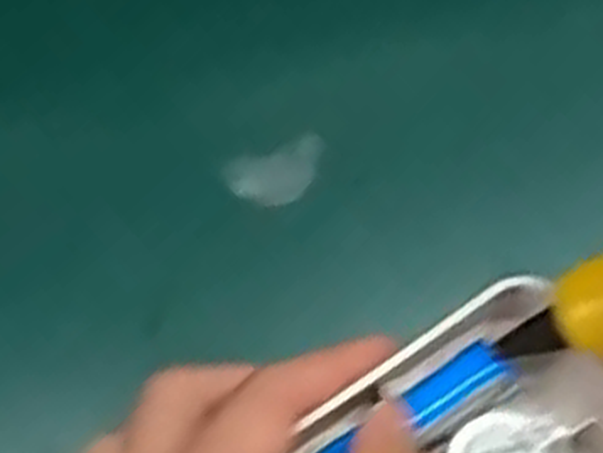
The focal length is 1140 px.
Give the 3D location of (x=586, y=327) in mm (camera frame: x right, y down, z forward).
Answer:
(84, 29, 333)

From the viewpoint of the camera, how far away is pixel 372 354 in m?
0.36

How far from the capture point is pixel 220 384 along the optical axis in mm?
360

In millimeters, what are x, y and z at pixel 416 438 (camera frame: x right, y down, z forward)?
(36, 67, 364)

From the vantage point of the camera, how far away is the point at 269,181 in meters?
0.41

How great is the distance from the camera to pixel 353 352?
1.171ft

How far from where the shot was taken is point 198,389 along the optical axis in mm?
359

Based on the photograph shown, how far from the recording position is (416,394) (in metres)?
0.37

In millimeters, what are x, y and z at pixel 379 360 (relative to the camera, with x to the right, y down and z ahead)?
(24, 42, 359)

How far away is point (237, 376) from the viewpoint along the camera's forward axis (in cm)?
36.2

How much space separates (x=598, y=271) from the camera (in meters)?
0.33

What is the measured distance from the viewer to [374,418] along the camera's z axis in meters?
0.35
